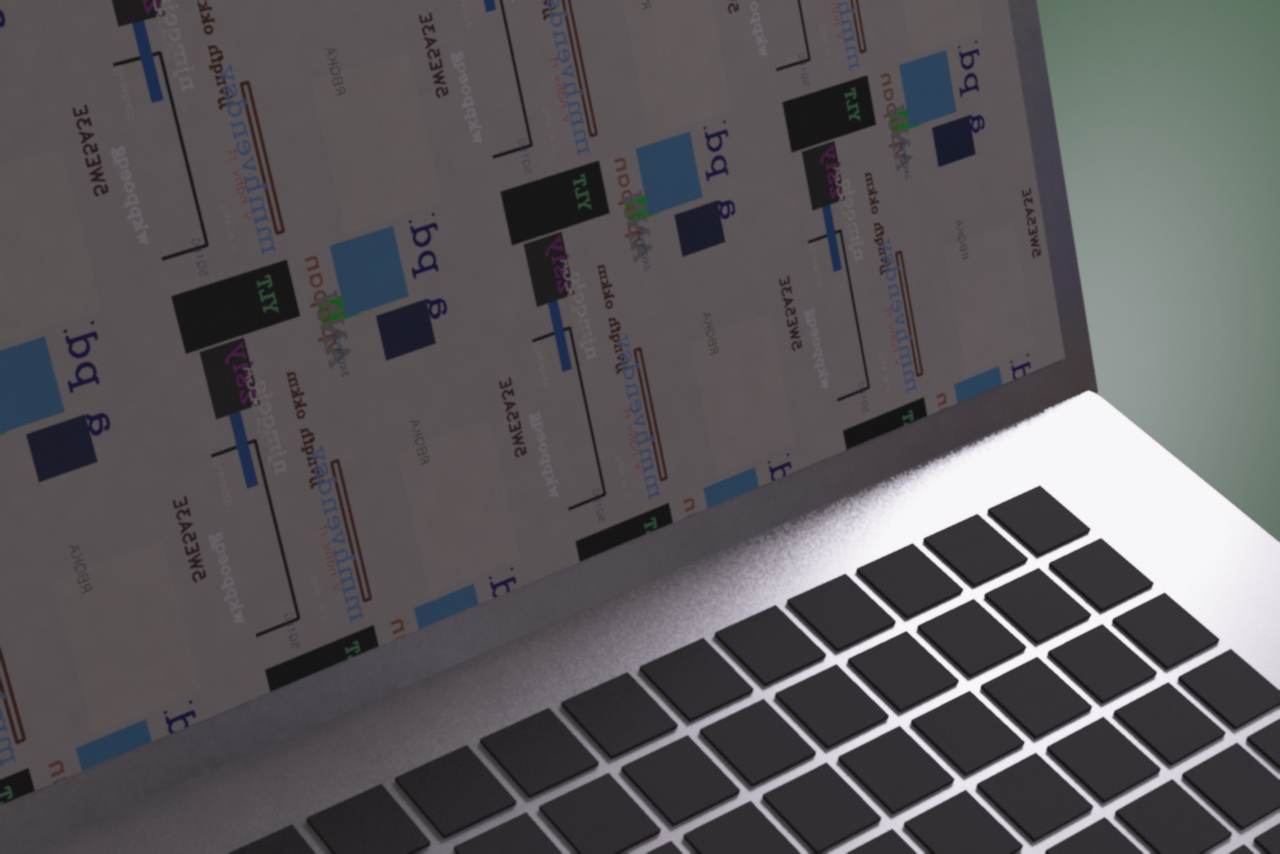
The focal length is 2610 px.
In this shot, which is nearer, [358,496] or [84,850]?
[84,850]

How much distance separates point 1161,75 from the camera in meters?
0.734

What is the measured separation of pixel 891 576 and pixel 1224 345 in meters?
0.145

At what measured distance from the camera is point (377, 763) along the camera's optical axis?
48.1cm

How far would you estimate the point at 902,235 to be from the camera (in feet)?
1.836

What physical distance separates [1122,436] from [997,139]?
7.3 cm

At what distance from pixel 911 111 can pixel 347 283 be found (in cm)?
14.2

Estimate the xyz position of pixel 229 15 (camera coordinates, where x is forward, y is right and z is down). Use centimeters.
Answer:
(46.1, -7.2, -7.3)

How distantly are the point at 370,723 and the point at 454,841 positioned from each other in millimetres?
32

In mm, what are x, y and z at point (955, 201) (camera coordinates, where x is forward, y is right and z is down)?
(568, 68, -49)

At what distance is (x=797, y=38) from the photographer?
53.7cm

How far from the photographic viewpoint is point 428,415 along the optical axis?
19.43 inches

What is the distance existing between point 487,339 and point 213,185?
0.213 feet

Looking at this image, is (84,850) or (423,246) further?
(423,246)

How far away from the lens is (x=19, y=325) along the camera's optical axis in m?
0.444

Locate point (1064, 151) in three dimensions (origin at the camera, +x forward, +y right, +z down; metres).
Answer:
(0.697, 0.113, -0.073)

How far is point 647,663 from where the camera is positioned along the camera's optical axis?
510mm

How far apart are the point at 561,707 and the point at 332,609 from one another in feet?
0.159

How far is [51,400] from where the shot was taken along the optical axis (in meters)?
0.448

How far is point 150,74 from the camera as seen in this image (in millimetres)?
454
